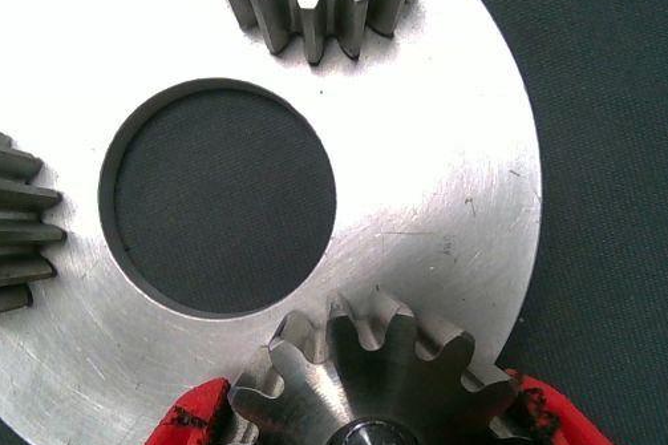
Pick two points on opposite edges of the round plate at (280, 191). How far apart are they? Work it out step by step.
Physical span ≈ 10.5 cm
Opposite edges: (49, 218), (538, 161)
Apparent span = √((538 − 49)² + (218 − 161)²) = 492 px
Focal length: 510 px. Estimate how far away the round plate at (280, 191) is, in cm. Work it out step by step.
Distance = focal length × physical span ÷ apparent span = 510 × 10.5 ÷ 492 = 10.9 cm
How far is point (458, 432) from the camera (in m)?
0.077
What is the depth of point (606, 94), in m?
0.114
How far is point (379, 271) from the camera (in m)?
0.108
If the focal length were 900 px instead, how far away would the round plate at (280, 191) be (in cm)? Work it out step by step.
Distance = focal length × physical span ÷ apparent span = 900 × 10.5 ÷ 492 = 19.2 cm
